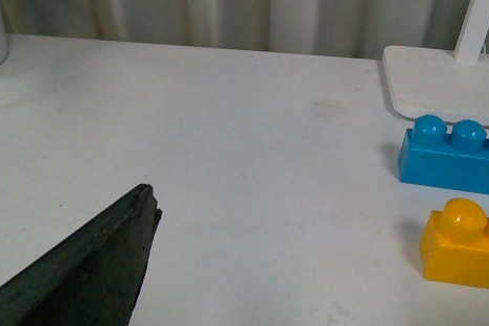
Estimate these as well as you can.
In a y-up frame laid over the photo, is the y component of the offset vector from the blue brick at column 460, row 159 toward the yellow block at column 463, row 245 positive or negative? negative
Would the yellow block at column 463, row 245 have a smaller row number than the blue brick at column 460, row 159 in an image array where row 0 is the top? no
